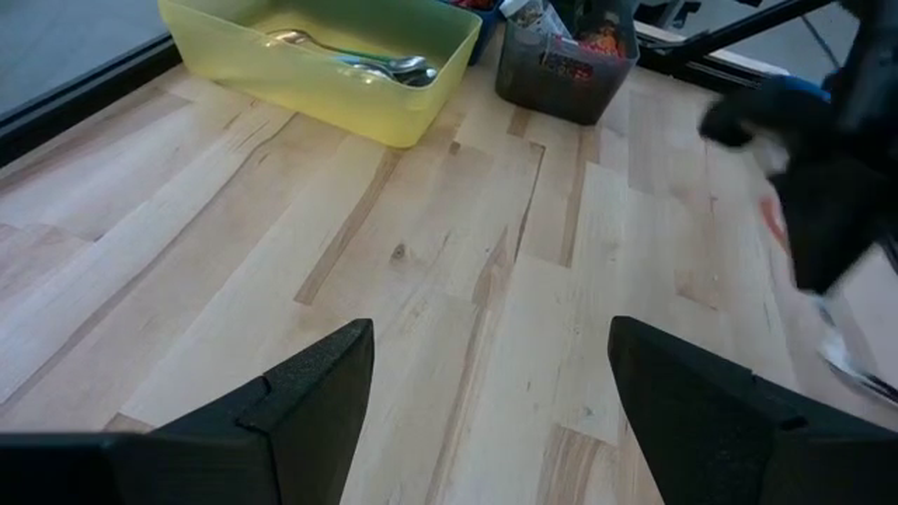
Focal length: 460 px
how much do i slide the jaws over and up or down so they're lined up on the dark bin located at (571, 93)
A) 4.5 inches left; 2.1 inches down
B) 4.5 inches right; 2.1 inches down
C) 4.5 inches right; 2.1 inches up
D) 4.5 inches left; 2.1 inches up
C
Align with the yellow bin located at (291, 75): left or right?
A) right
B) left
B
